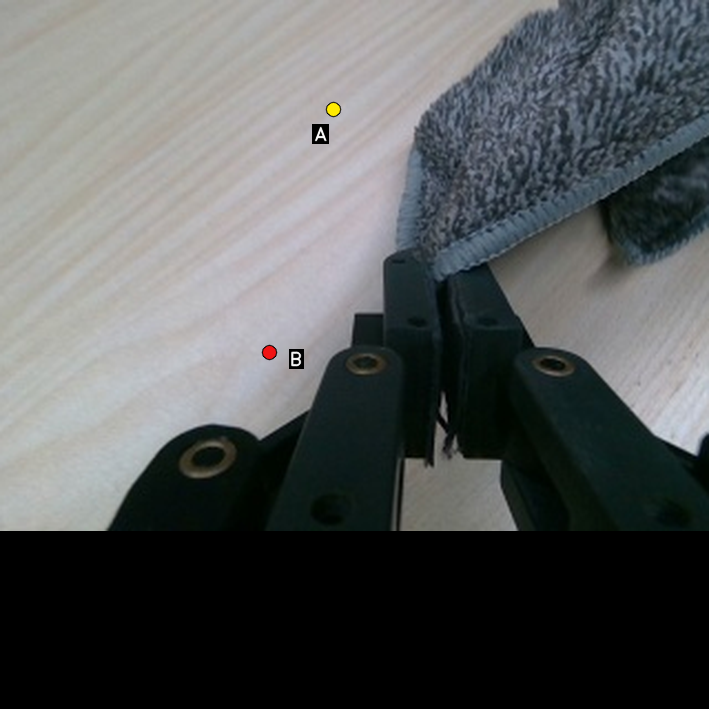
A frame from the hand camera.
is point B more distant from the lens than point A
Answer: No
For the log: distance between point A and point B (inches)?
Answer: 3.7
